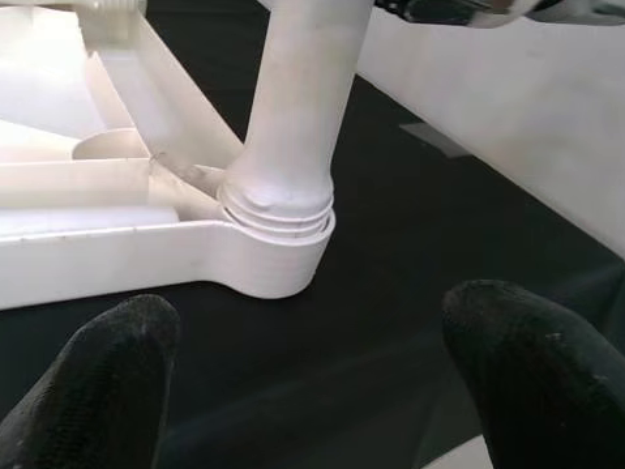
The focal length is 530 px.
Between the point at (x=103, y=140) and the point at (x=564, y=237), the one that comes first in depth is the point at (x=103, y=140).
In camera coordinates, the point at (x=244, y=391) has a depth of 23.7cm.
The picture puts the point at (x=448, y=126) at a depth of 52.8cm.
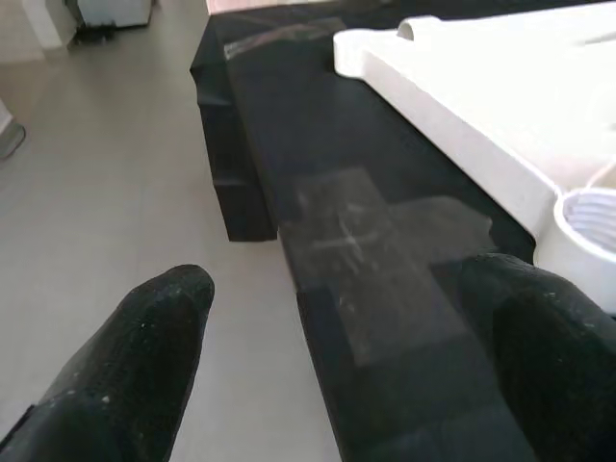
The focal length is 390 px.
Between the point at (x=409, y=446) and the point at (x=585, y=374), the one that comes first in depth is the point at (x=585, y=374).
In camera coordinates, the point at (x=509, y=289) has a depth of 8.1cm.
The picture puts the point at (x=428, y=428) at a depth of 16.4cm.
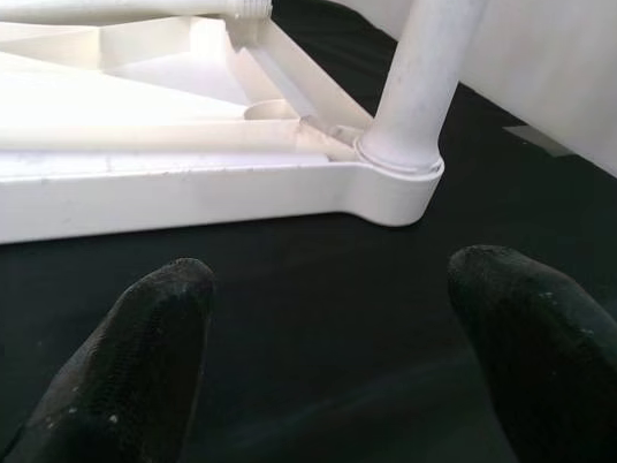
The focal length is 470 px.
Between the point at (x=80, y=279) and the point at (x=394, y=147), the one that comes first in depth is the point at (x=80, y=279).
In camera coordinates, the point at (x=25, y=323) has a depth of 21.4cm.
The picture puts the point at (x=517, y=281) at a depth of 8.0cm.
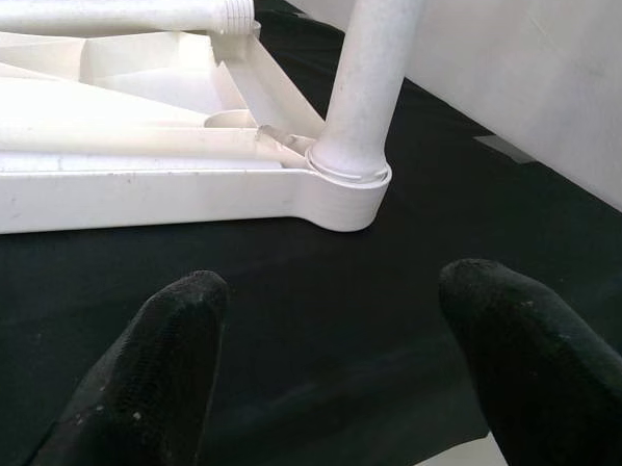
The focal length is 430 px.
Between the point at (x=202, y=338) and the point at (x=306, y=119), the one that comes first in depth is the point at (x=202, y=338).
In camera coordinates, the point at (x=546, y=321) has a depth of 6.9cm.
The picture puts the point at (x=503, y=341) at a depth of 7.6cm.
